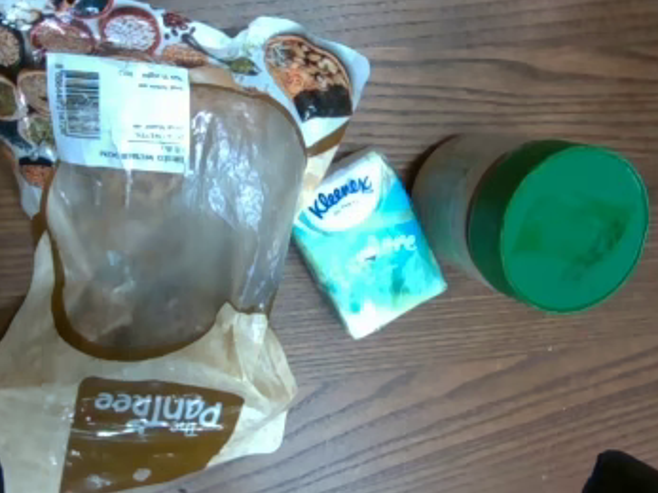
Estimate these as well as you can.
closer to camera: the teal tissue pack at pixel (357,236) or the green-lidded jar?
the green-lidded jar
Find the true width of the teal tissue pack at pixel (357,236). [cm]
about 5.3 centimetres
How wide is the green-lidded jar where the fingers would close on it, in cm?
about 6.1 centimetres
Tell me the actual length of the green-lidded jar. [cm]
about 9.6 centimetres
